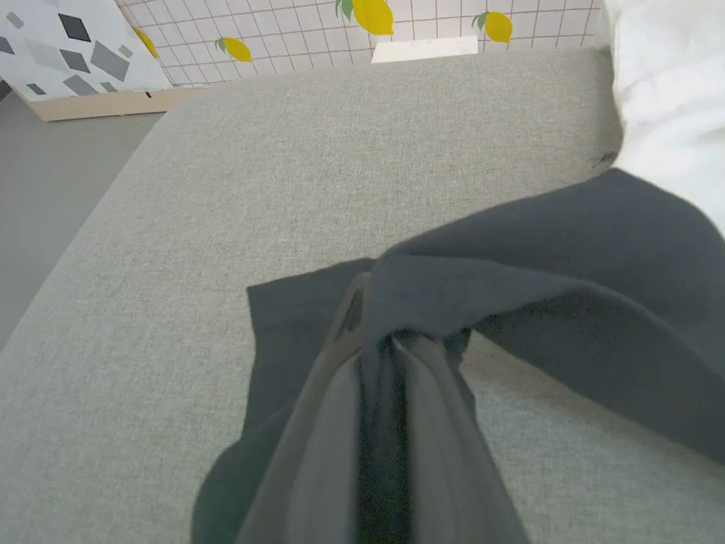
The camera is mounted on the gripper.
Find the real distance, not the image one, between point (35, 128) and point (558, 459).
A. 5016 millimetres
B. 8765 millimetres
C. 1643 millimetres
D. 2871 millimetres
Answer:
C.
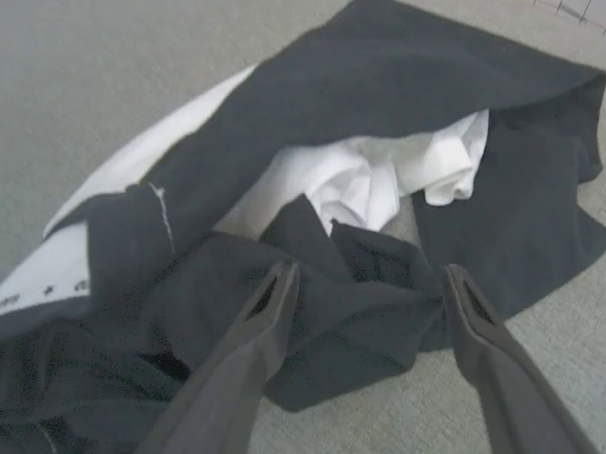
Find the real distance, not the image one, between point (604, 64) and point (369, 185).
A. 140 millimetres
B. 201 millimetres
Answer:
B.
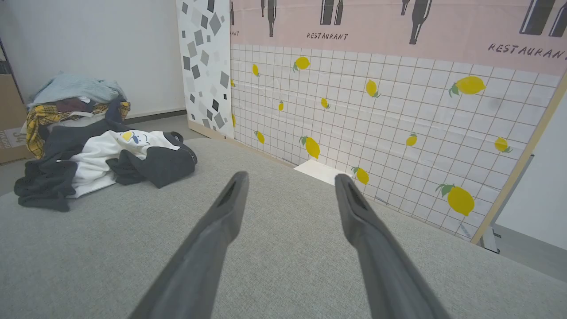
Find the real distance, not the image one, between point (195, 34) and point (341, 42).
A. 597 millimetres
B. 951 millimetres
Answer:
B.
